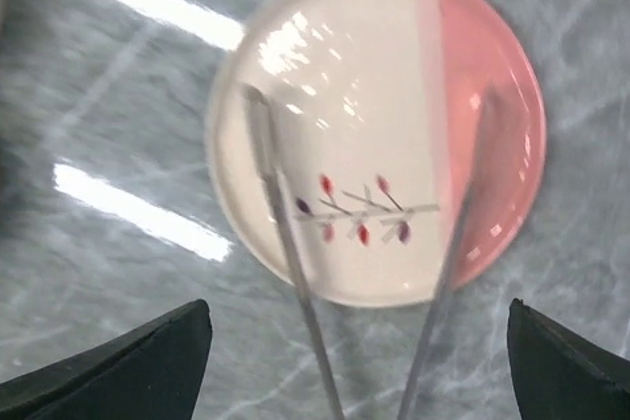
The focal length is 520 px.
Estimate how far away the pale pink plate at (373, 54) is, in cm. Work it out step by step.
Physical size ~ 20.9 cm
Edge pixels: (208, 133), (544, 133)
Size in the image = 544 - 208 = 336 px
Depth = focal length * physical size / size in the image = 520 * 20.9 / 336 = 32.3 cm
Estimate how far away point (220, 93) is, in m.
0.323
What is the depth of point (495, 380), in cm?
36.0
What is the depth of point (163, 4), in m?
0.329
